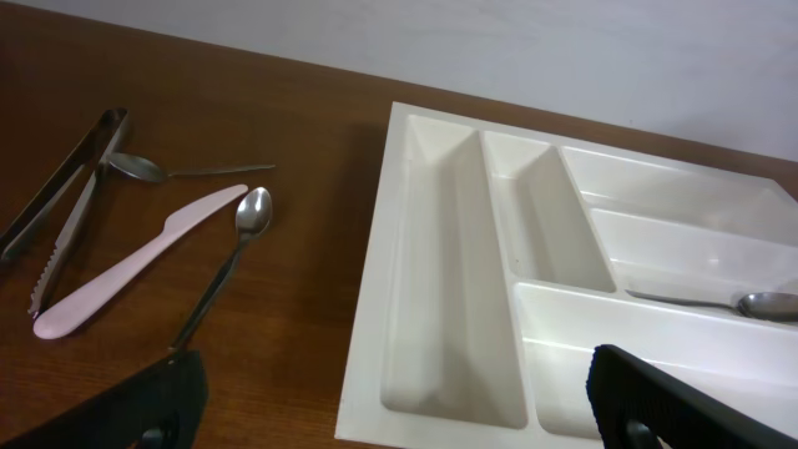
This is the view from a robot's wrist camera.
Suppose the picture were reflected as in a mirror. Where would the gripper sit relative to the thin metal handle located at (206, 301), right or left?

left

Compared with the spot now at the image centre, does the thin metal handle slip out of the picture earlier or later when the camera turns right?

earlier

